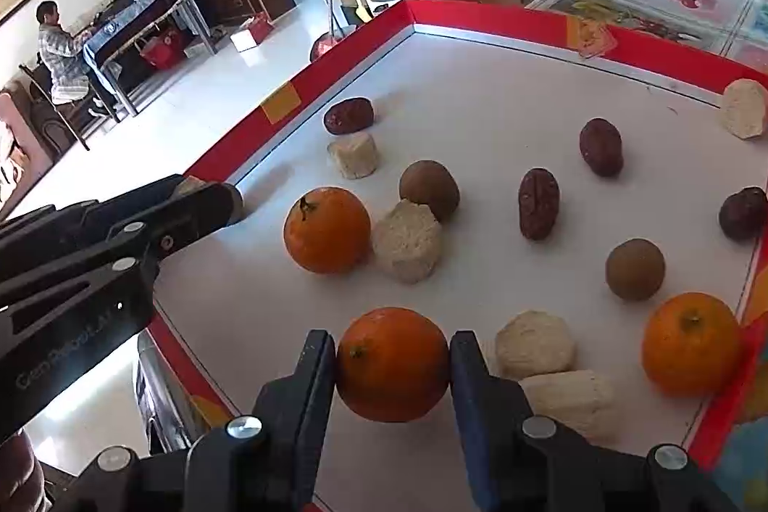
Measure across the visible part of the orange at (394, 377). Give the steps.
True span ≈ 3.1 cm
Edges: (394, 307), (394, 423)
Apparent span = 423 - 307 = 116 px
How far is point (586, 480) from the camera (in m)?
0.061
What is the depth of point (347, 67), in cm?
28.0
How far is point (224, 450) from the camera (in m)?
0.070
